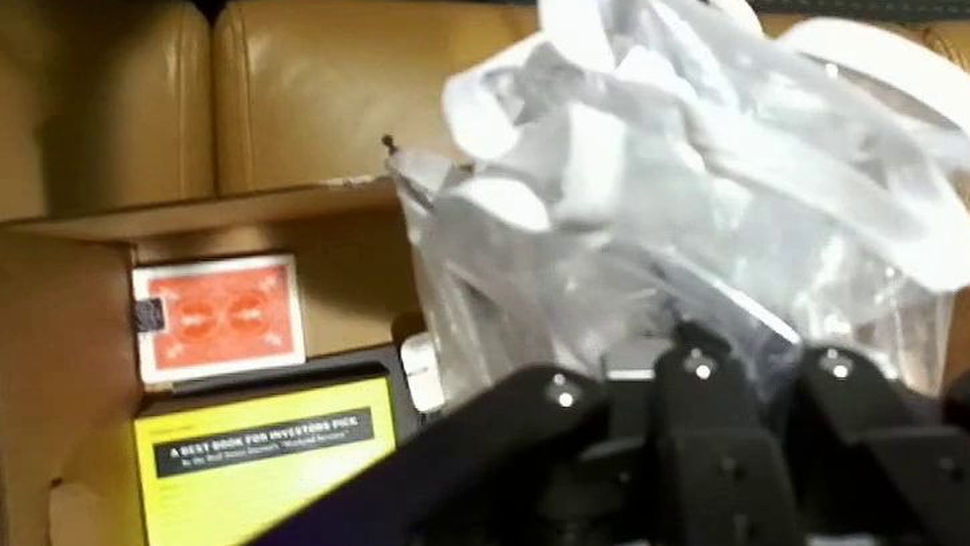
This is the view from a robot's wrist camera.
Query: Is the strip of image to the left of the yellow package seen at (241, 458) wider than the strip to its right?
Result: no
Query: Which of the yellow package seen at (241, 458) or the red card seen at (229, 331) would a wiper moving downward from the image's top border reach sooner?
Result: the red card
